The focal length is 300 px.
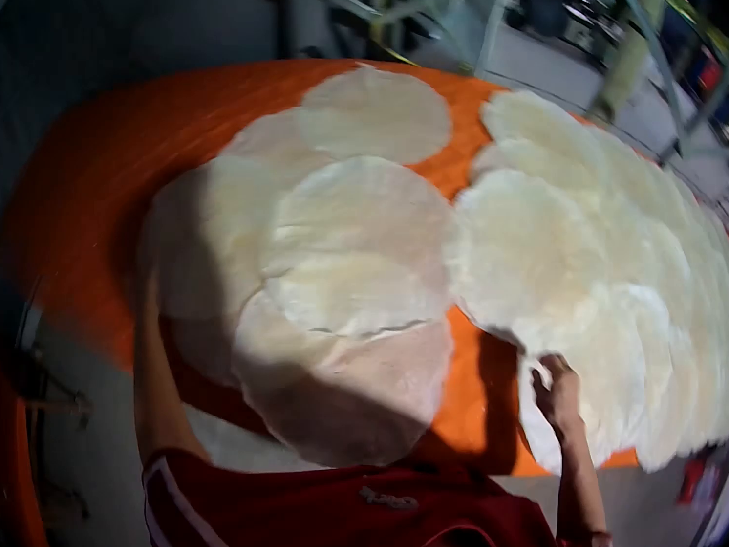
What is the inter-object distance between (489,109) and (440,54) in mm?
226

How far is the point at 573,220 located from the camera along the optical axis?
55.7 cm

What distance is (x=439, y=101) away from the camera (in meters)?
0.665

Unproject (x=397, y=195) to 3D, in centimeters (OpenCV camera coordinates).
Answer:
(6.5, -15.1, 57.2)

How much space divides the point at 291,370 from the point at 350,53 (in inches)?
37.22

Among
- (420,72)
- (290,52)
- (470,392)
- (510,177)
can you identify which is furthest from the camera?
(290,52)

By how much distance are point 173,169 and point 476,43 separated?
88.9 cm

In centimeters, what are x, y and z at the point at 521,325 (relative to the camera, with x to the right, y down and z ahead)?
(29.2, 9.4, 49.5)

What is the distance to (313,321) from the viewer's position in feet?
1.611

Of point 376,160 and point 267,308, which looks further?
point 376,160

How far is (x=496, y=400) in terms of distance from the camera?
0.459 metres

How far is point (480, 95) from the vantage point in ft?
2.213

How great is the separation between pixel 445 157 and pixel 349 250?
30.2 centimetres

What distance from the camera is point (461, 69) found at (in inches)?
28.05

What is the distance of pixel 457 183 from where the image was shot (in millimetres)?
580

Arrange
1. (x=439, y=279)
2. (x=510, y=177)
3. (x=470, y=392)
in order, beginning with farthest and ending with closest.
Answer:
(x=510, y=177) → (x=439, y=279) → (x=470, y=392)

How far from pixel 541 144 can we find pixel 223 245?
780 mm

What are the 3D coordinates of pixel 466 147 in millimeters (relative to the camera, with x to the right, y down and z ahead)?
(240, -289, 622)

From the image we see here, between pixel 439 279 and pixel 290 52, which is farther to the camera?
pixel 290 52

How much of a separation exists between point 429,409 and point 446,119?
2.098 ft

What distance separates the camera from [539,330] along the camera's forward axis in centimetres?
49.0

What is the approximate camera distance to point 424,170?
591 mm

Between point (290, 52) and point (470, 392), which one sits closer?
point (470, 392)
